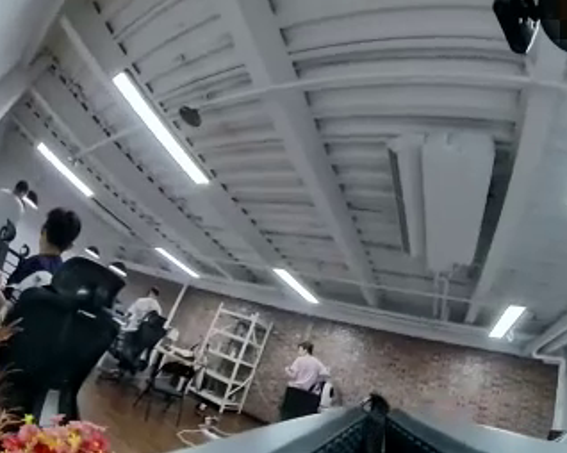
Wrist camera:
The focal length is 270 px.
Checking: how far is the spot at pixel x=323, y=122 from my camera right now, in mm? That's 2296 millimetres.
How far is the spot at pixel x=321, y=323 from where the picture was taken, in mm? 5120 millimetres, roughly.
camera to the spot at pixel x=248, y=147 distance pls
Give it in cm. 299.7 centimetres.
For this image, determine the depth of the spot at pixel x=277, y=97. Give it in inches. The camera is 76.1 inches from the spot at pixel x=277, y=97.
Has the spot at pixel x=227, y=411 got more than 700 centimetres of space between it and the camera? no
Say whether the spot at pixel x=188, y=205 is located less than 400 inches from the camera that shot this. yes
